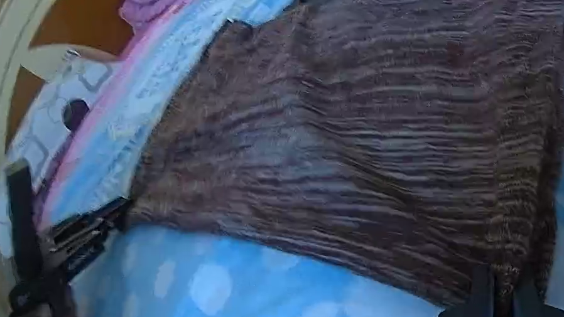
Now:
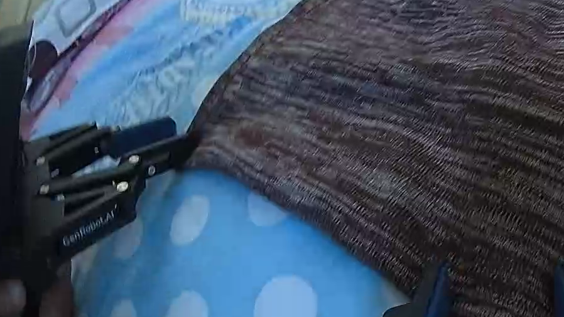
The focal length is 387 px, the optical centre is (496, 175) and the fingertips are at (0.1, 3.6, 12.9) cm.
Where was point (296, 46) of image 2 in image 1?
[166, 134]
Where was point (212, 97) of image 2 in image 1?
[131, 183]
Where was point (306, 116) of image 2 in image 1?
[174, 174]
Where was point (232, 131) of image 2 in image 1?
[145, 197]
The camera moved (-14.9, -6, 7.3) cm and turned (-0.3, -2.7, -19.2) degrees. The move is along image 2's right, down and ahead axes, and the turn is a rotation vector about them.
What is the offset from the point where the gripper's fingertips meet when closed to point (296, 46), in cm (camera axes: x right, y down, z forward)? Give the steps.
Same point in image 1: (166, 134)
Lens distortion: too large to triangulate
Depth ~ 20.7 cm
Right of the camera ~ -12.5 cm
Down from the camera ~ -8.0 cm
From the fingertips = (right, down, depth) - fingertips = (-12.5, -8.0, 20.7) - (0.1, 3.6, 12.9) = (-12.6, -11.6, 7.8) cm
Would the fingertips close on that exact spot? no
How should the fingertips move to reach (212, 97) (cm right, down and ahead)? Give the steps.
Same point in image 1: (131, 183)
Lens distortion: too large to triangulate
Depth ~ 19.1 cm
Right of the camera ~ -17.9 cm
Down from the camera ~ -4.9 cm
From the fingertips = (right, down, depth) - fingertips = (-17.9, -4.9, 19.1) - (0.1, 3.6, 12.9) = (-18.0, -8.5, 6.2) cm
Would the fingertips close on that exact spot? no
